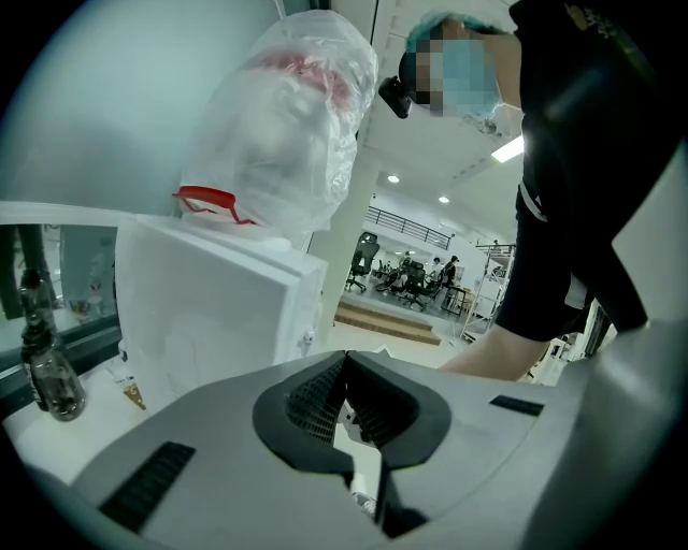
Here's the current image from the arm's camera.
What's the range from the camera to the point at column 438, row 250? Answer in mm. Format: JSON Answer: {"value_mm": 4147}
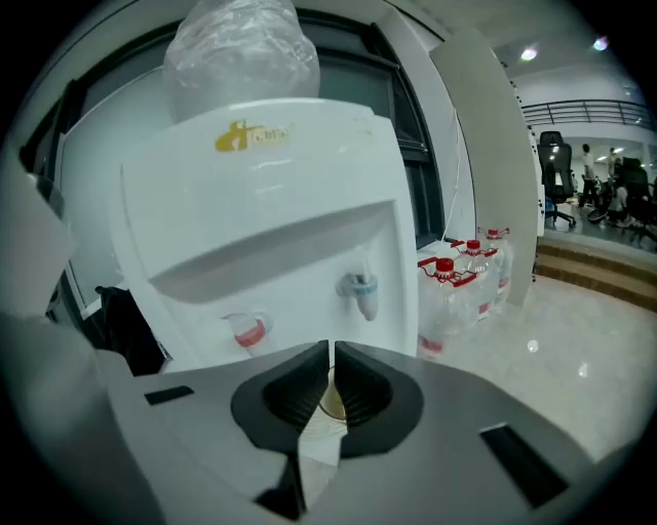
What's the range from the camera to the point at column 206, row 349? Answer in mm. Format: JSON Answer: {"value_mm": 132}
